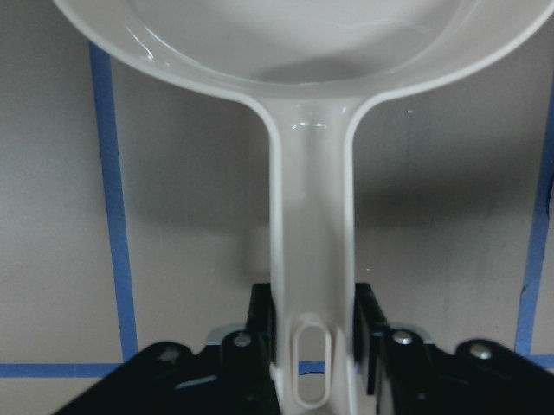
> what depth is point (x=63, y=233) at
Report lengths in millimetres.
Approximately 225 mm
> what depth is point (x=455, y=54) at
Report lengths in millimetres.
Approximately 195 mm
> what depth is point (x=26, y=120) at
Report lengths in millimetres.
Approximately 211 mm
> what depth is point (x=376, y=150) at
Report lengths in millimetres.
Approximately 218 mm
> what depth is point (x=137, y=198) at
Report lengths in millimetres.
Approximately 222 mm
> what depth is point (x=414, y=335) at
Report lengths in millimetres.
Approximately 110 mm
